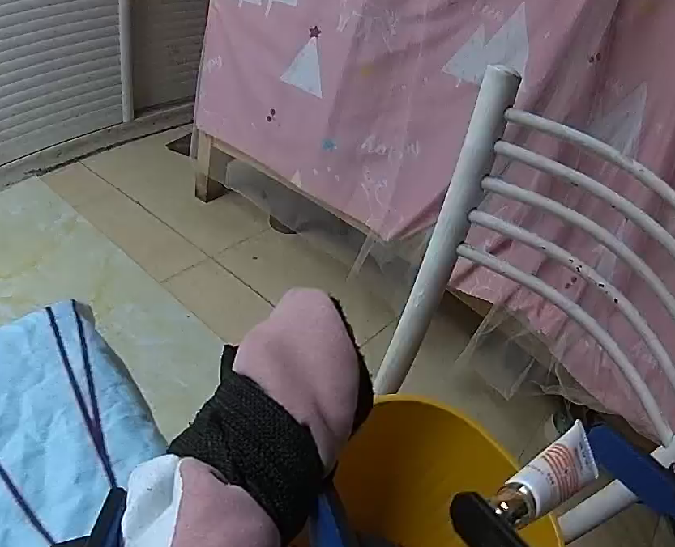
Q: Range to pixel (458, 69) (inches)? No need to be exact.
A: 41 inches or so.
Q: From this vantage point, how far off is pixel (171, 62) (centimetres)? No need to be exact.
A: It's 191 centimetres away.
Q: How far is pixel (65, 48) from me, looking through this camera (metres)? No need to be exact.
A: It's 1.44 metres away.
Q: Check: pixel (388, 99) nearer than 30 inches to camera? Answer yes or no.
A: no
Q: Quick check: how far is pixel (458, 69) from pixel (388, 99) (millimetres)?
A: About 186 millimetres apart.
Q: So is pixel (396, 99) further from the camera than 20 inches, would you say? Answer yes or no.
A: yes
